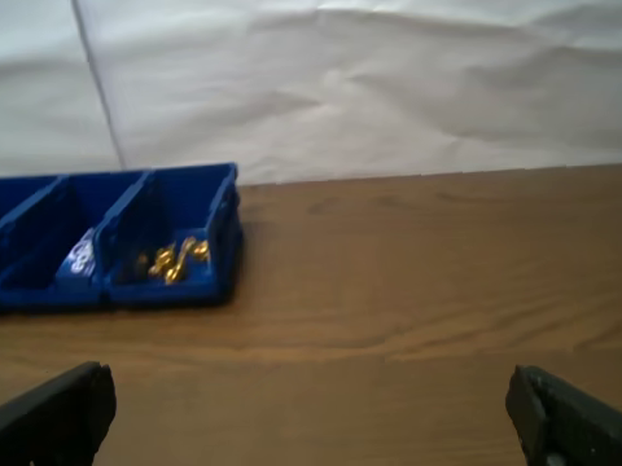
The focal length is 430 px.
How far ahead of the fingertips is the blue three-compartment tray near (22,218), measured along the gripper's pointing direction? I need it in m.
0.273 m
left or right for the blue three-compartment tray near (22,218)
left
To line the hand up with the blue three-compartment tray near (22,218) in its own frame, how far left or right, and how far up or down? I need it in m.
left by 0.276 m, down by 0.096 m
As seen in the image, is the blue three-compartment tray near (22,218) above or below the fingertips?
above
